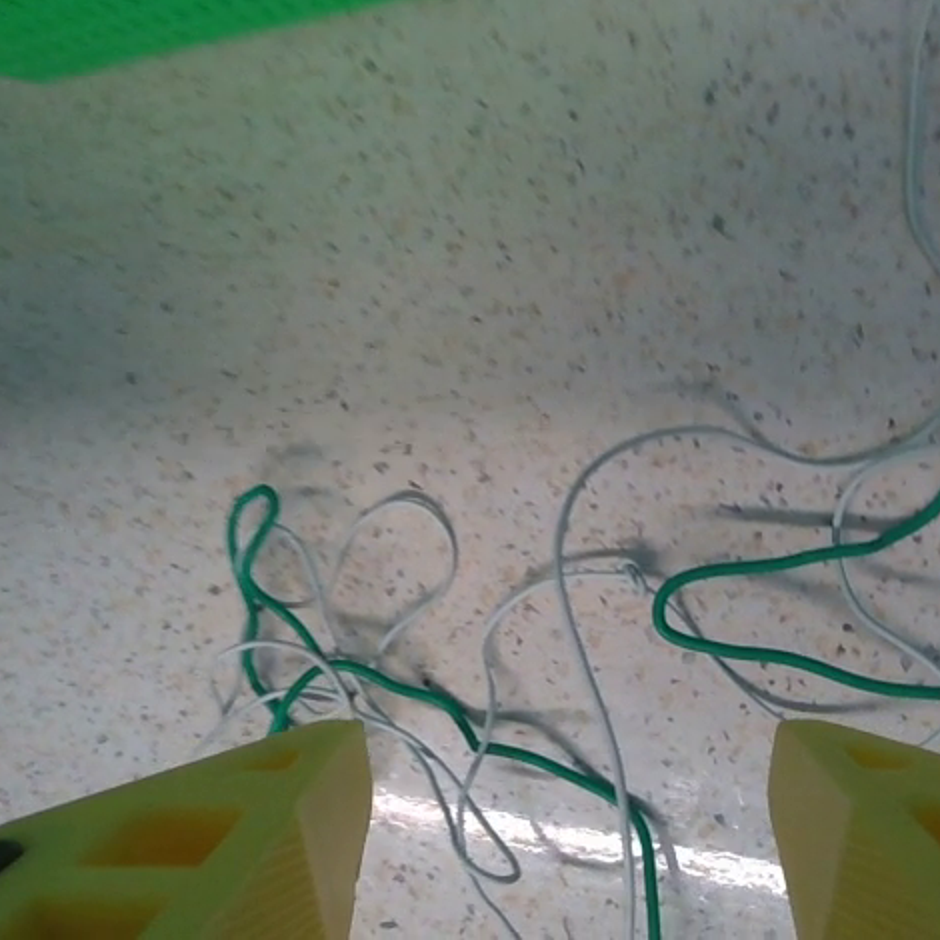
What distance lies between the teal basket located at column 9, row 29 and the tips of the gripper? Reply in plain English.
=> My estimate: 23.0 centimeters.
